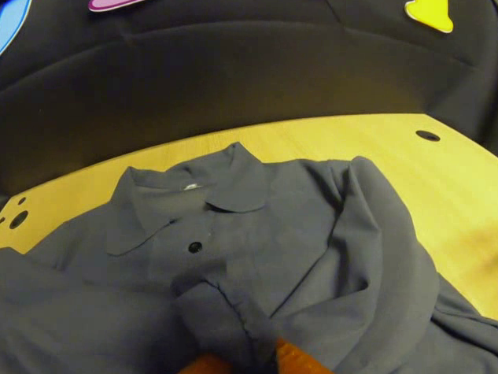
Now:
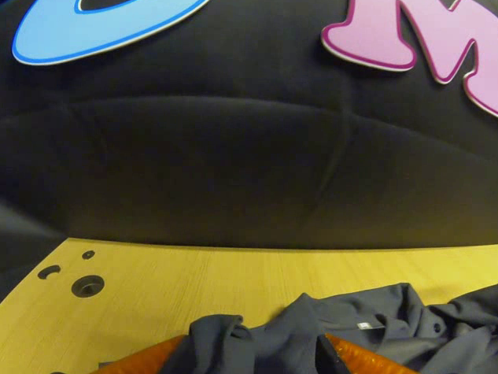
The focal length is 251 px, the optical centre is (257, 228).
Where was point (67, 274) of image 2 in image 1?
[7, 220]
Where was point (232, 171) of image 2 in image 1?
[74, 106]
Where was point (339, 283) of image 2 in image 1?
[176, 163]
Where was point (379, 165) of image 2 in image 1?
[175, 60]
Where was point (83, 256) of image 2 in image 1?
[19, 203]
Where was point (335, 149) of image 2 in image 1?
[132, 63]
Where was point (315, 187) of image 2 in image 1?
[134, 94]
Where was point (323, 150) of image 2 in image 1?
[124, 67]
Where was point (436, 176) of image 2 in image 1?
[246, 50]
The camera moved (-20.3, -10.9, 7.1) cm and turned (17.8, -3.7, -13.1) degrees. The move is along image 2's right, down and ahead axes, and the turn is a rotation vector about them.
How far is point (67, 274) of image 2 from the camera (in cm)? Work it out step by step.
Same point in image 1: (7, 220)
Lens distortion: too large to triangulate
Depth by eye ≈ 30.2 cm
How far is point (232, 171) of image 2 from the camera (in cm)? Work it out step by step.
Same point in image 1: (74, 106)
Lens distortion: too large to triangulate
Depth by eye ≈ 30.0 cm
